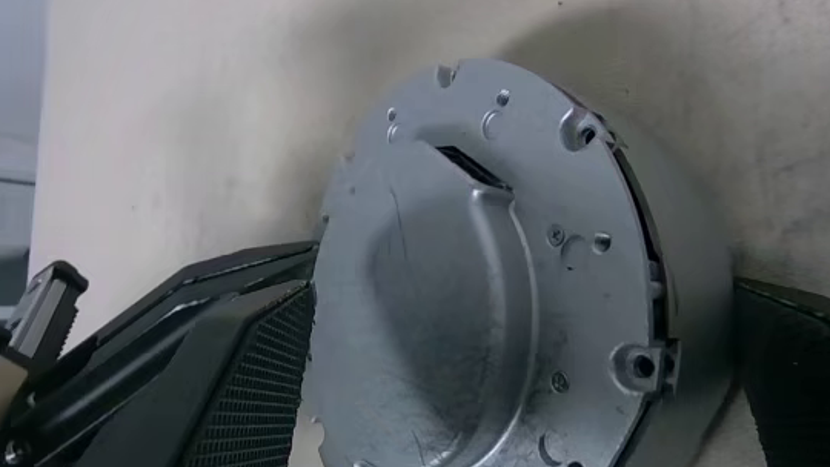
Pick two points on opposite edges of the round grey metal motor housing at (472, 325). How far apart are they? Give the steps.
True size ≈ 7.5 cm
Edge pixels: (321, 250), (700, 439)
Size in the image = √((700 - 321)² + (439 - 250)²) = 424 px
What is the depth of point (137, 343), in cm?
13.5
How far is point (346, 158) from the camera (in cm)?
13.1
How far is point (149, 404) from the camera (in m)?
0.064
